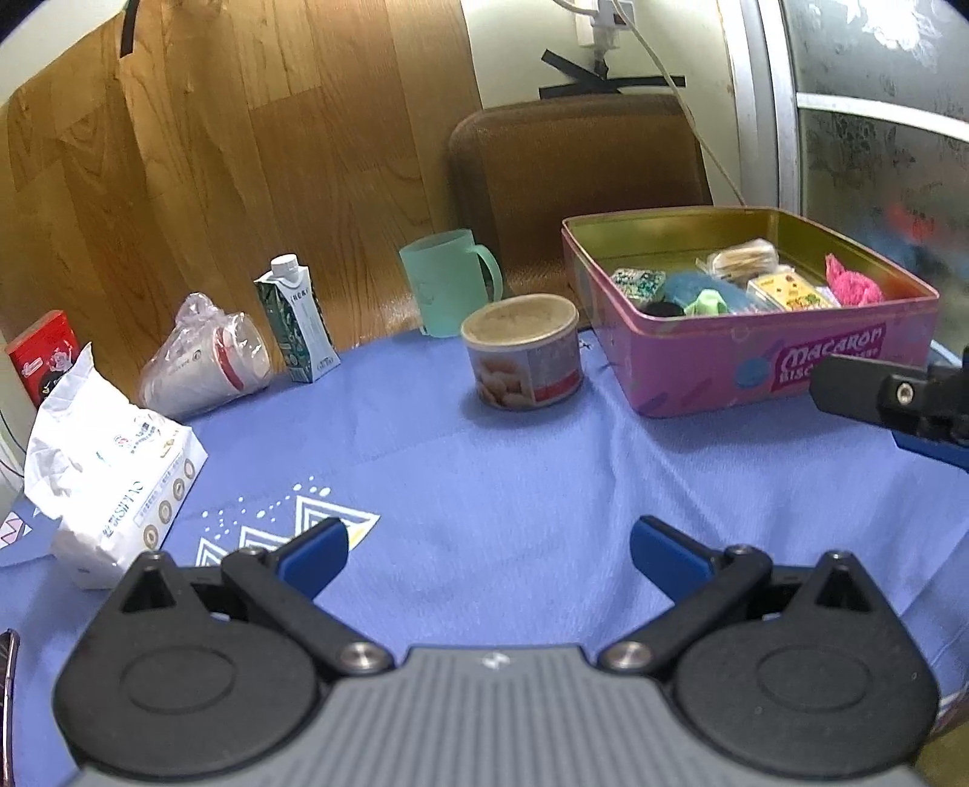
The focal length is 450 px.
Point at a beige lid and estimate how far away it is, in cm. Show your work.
Location: (519, 321)
Edges: (460, 332), (577, 310)
Size in pixels = sqrt((577 - 460)^2 + (332 - 310)^2) = 119 px
True size: about 8.3 cm
Depth = focal length * true size / size in pixels = 450 * 8.3 / 119 = 31.4 cm
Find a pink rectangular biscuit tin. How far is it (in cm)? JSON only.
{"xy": [681, 364], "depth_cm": 24.9}
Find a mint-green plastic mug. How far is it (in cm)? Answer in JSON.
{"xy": [442, 266], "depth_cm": 41.5}
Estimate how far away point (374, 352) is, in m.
0.455
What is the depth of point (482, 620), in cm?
18.4
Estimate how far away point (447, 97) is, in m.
0.418
